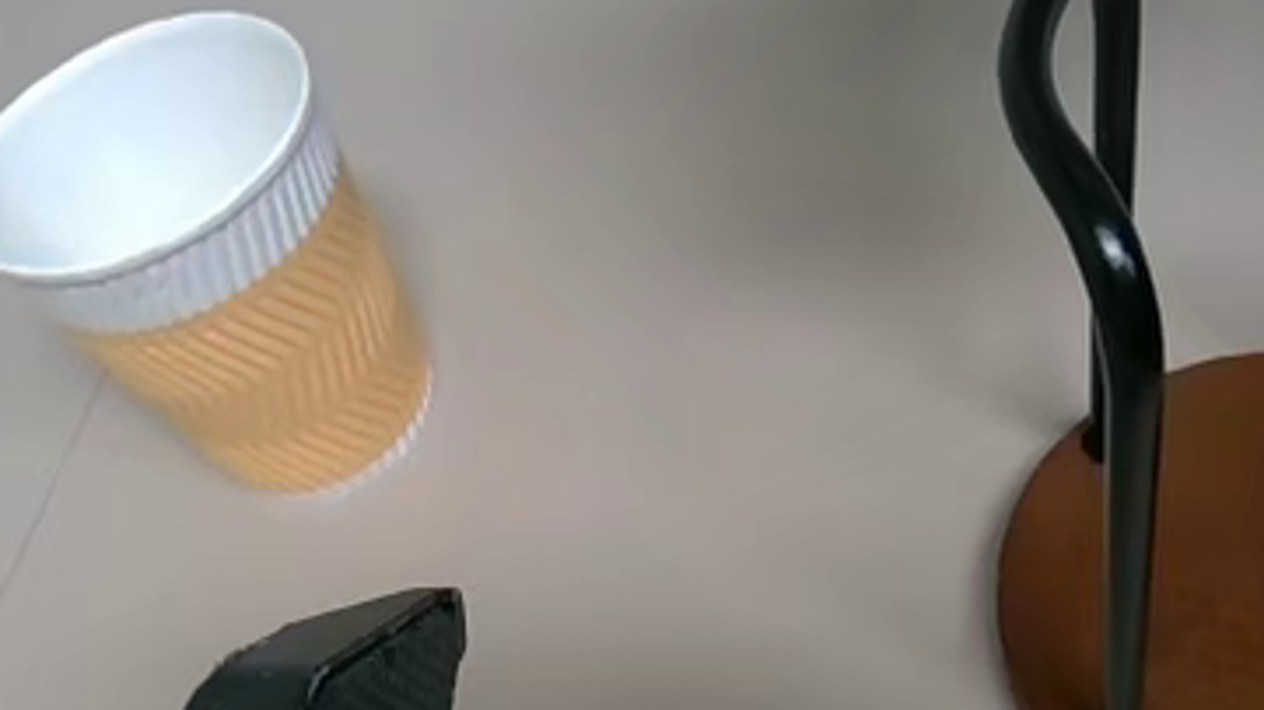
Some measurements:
How far away does the cup seen at (166, 190) sit from the point where this was shot? Roughly is fine. 30 centimetres
How wide is the cup seen at (166, 190) where the fingers would close on it? Roughly is fine. 6 centimetres
If you measured the cup seen at (166, 190) with a tape, what would you get along its longest side? Roughly is fine. 10 centimetres
